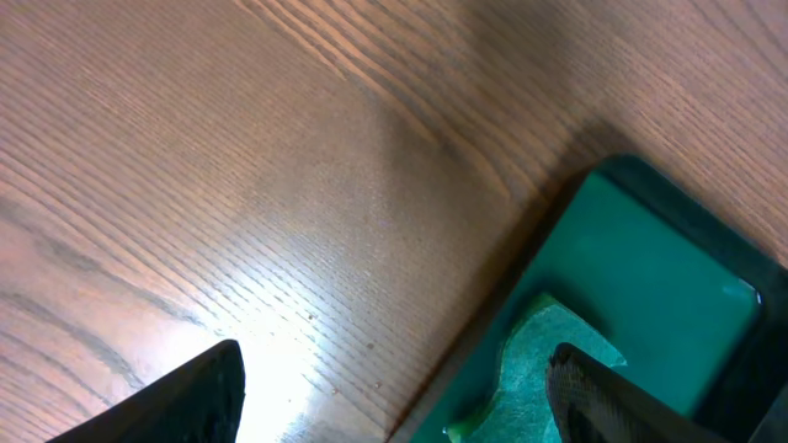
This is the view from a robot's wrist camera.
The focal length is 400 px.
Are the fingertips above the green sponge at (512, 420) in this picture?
Yes.
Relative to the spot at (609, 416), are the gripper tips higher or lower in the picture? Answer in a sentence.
In the picture, the gripper tips appear higher than the spot at (609, 416).
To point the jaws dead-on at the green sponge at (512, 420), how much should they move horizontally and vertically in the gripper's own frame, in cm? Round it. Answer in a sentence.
It's 7 centimeters right and 15 centimeters down in the gripper's frame.
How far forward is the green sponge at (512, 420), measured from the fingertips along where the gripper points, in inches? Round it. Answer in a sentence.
Ignoring sideways offset, the green sponge at (512, 420) is ahead of the fingertips along the tool axis by 4 inches.
